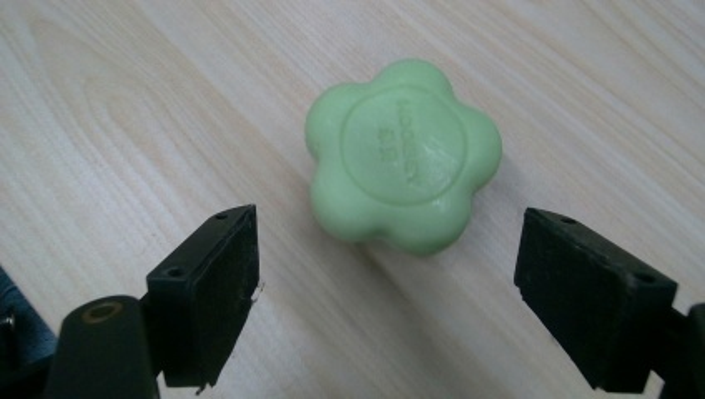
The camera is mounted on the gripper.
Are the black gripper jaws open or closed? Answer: Open
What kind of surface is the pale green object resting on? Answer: It is resting on a light wood-grain surface.
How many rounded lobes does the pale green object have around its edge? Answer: It has five rounded lobes.
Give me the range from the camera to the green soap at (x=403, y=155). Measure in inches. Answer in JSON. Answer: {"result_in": 4.3}
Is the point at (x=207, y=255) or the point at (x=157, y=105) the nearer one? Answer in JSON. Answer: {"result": "point at (x=207, y=255)"}
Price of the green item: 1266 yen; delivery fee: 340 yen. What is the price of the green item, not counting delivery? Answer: The green item's price is 1266 yen.
